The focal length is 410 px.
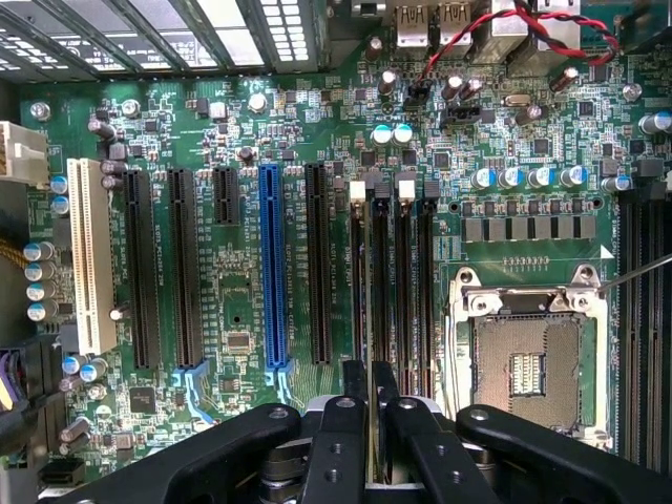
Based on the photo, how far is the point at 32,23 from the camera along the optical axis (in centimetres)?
14.1

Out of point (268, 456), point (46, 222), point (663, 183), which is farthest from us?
point (46, 222)

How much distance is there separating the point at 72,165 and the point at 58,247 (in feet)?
0.136

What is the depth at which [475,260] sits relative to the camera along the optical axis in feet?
0.630

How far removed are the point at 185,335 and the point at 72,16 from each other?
5.07 inches

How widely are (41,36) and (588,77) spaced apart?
22.7cm

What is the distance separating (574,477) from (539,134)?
0.510 ft

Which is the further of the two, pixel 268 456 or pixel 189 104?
pixel 189 104

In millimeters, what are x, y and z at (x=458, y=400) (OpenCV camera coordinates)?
(58, 67, 193)

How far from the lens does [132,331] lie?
188 millimetres

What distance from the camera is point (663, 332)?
0.192 meters

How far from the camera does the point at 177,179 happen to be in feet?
0.605

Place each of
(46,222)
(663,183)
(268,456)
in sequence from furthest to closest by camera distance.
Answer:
1. (46,222)
2. (663,183)
3. (268,456)

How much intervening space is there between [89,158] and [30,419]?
4.44 inches

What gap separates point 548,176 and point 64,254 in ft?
0.736

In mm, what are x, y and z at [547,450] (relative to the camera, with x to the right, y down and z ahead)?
(44, 40, 85)

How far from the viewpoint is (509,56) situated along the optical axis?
0.181m

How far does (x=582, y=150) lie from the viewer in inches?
7.45

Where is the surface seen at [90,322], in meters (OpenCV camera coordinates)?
(-0.108, 0.029, 0.180)

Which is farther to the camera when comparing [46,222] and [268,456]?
[46,222]

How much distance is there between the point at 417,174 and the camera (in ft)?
0.625

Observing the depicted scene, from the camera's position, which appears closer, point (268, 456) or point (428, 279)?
point (268, 456)

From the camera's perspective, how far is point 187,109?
189mm
